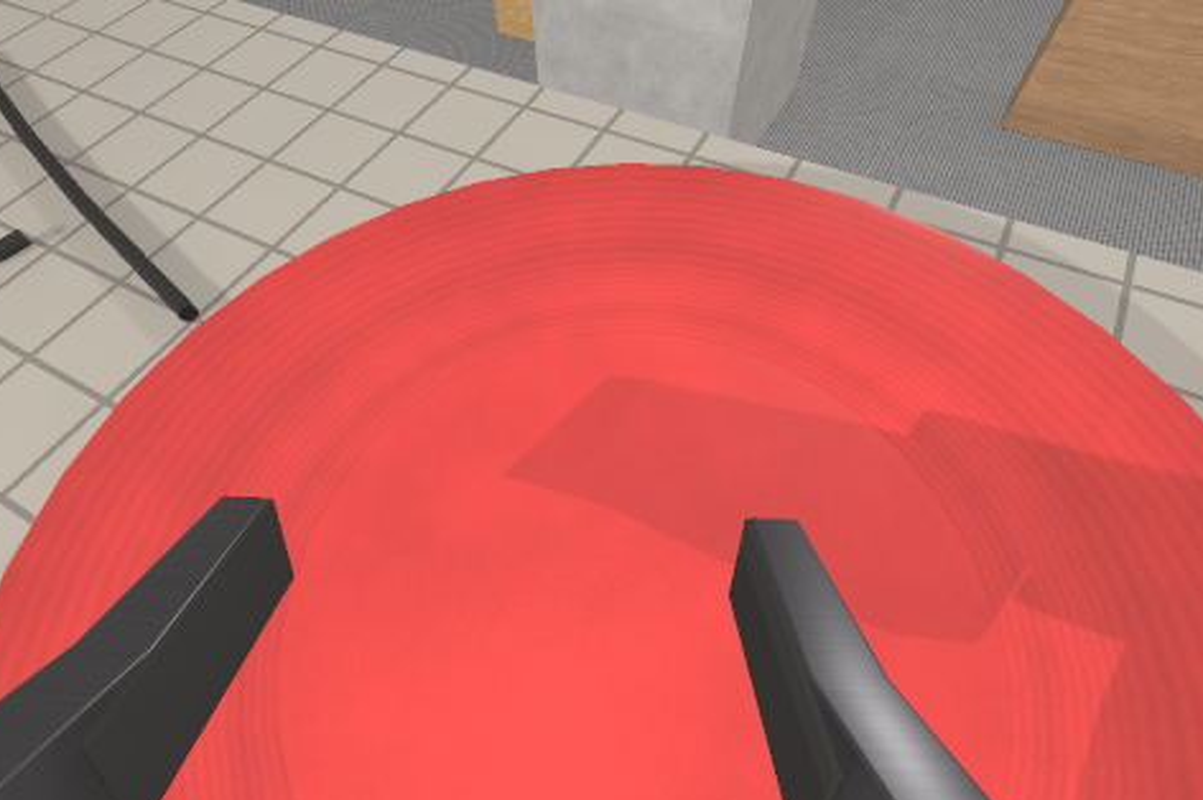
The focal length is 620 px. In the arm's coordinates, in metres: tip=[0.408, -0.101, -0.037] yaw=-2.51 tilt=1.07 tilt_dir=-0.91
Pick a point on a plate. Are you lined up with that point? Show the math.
Plate: pixel (579, 546)
Where the gripper would land if lowered straight down: (528, 600)
Error right in the picture ≈ 0.010 m
Error up in the picture ≈ 0.012 m
Picture right, in the arm's axes = (cos(yaw), sin(yaw)) = (cos(-2.51), sin(-2.51)) = (-0.807, -0.590)
Picture up, in the arm's axes = (-sin(yaw), cos(yaw)) = (0.590, -0.807)
Move = error right × picture right + error up × picture up = 0.010 × (-0.807, -0.590) + 0.012 × (0.590, -0.807) = (-0.001, -0.016) m
Target = tip + move = (0.408, -0.101) + (-0.001, -0.016) = (0.407, -0.117) m
Distance to move = √((-0.001)² + (-0.016)²) = 0.016 m
Lined up (within 0.02 m)? 0.016 < 0.02, so yes
